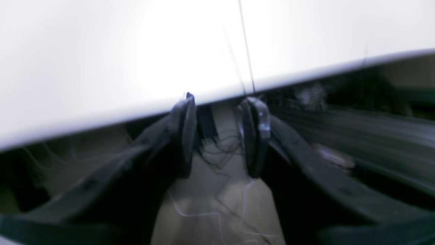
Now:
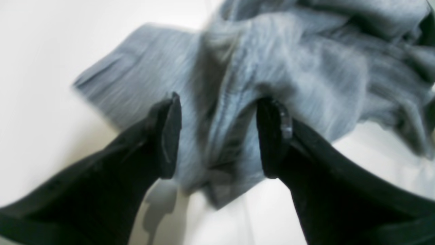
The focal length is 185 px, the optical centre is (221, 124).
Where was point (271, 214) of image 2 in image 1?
out of view
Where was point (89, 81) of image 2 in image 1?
out of view
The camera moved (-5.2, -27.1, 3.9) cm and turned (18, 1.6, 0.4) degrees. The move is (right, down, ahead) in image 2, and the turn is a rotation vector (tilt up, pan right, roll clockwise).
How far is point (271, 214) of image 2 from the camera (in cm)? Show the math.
Match in image 1: out of view, so can't triangulate
Depth: about 17.6 cm
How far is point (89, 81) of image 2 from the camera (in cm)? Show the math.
Match in image 1: out of view, so can't triangulate
Depth: about 15.1 cm
